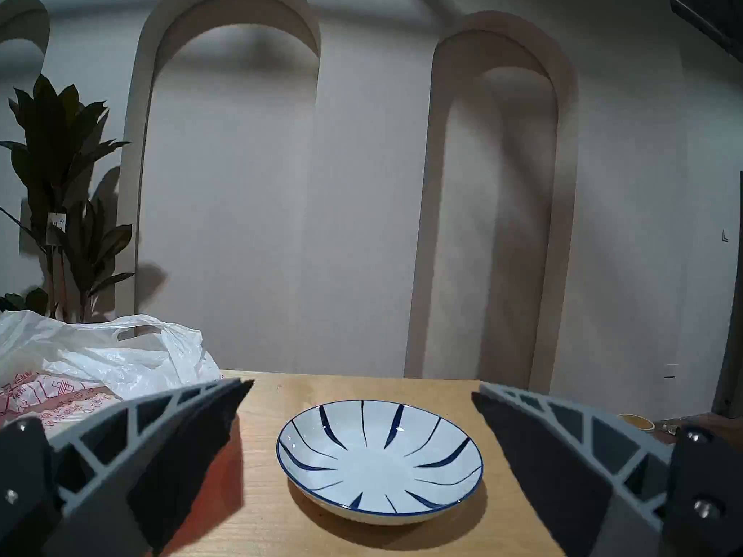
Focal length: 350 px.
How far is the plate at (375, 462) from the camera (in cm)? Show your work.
Real span ≈ 19.7 cm
Opposite edges: (276, 447), (481, 477)
Apparent span = √((481 − 276)² + (477 − 447)²) = 207 px
Depth = focal length × real span ÷ apparent span = 350 × 19.7 ÷ 207 = 33.3 cm
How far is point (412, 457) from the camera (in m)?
0.382
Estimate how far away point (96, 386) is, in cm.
44.1
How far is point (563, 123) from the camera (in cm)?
178.0
